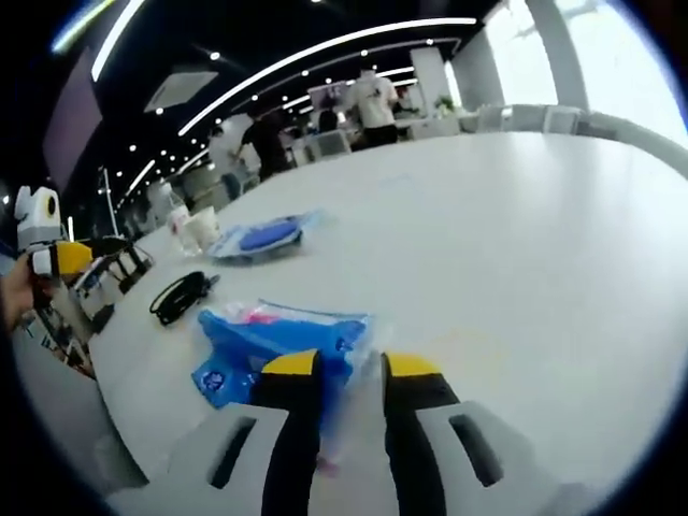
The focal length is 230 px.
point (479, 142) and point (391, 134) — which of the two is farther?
point (391, 134)

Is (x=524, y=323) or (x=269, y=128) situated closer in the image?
(x=524, y=323)

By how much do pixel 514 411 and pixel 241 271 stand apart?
320 millimetres

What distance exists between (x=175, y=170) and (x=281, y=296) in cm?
613.1

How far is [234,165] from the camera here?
2.934 meters

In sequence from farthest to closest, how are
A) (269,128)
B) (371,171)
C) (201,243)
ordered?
(269,128)
(371,171)
(201,243)

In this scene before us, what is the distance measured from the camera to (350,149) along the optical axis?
97.20 inches

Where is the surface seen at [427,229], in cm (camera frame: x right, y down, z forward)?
(8.6, -2.7, 24.0)

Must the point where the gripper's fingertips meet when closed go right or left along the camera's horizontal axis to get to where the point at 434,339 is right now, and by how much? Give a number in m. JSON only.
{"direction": "right", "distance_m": 0.042}

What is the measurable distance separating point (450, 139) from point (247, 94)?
540.8 cm

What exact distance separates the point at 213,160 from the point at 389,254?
382.7 cm

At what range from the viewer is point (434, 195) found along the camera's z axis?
0.316 meters

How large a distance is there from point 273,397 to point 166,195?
50.0cm

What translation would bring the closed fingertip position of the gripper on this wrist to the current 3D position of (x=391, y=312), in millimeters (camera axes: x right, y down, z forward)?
(20, -14, 30)

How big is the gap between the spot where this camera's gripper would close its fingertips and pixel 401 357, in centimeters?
3.4

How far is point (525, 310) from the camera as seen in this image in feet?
0.380

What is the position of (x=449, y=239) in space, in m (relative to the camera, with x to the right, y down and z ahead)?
(0.101, -0.015, 0.212)

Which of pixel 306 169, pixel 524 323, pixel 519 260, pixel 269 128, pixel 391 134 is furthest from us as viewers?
pixel 269 128

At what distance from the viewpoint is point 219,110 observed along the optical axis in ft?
13.300

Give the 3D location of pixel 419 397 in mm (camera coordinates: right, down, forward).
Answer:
(25, 51, 67)

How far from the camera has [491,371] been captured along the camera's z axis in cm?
9.5

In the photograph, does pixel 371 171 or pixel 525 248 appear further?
pixel 371 171

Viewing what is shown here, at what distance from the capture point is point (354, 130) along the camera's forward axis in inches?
97.23

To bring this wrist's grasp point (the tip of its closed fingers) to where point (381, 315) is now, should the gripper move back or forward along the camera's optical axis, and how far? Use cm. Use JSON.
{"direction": "forward", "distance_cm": 3.1}

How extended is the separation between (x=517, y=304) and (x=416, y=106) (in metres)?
6.232

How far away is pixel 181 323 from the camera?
0.219m

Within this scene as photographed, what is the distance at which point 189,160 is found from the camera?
4.290m
